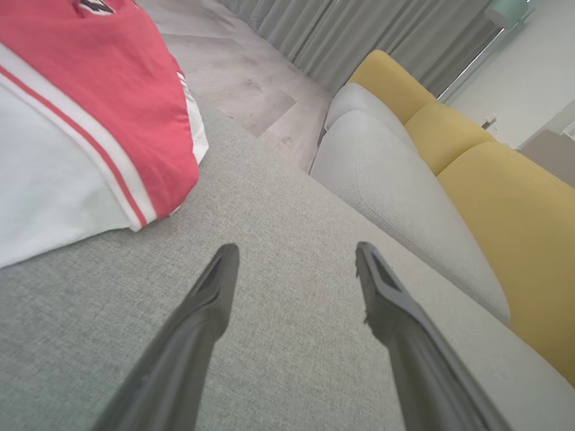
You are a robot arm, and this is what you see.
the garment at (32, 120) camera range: 143mm
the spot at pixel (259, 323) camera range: 185mm
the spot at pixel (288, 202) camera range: 314mm
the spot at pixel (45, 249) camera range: 146mm
